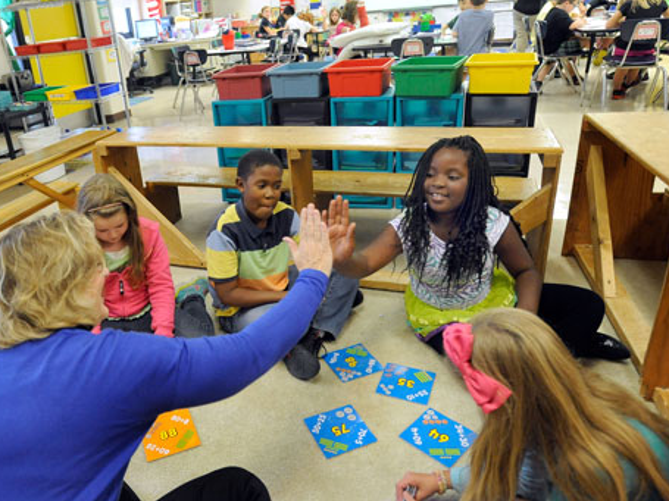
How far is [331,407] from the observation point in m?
2.07

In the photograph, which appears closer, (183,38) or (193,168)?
(193,168)

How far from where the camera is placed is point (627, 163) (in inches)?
111

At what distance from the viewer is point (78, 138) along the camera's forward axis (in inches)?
137

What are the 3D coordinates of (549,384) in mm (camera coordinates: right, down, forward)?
(368, 230, 978)

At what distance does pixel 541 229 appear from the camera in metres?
2.64

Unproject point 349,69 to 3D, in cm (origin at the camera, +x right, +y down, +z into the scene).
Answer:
(9, -116, 360)

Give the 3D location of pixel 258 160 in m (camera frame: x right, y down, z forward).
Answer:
(-0.31, -0.36, 2.23)

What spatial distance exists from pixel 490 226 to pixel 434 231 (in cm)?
20

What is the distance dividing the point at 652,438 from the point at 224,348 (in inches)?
30.7

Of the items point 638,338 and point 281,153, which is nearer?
point 638,338

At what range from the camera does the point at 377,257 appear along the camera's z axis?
2.03 meters

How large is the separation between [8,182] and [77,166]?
2812mm

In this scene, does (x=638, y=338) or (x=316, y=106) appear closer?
(x=638, y=338)

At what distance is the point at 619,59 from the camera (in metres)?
6.13

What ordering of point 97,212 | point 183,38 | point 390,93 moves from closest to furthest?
point 97,212, point 390,93, point 183,38

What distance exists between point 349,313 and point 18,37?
19.8ft

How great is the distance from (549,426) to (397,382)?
1.18 m

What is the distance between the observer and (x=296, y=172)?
2924 mm

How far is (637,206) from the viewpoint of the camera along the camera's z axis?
2922 mm

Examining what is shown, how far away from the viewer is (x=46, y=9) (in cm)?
615

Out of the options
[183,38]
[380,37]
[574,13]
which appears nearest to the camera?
[380,37]

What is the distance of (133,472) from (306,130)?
6.54 ft
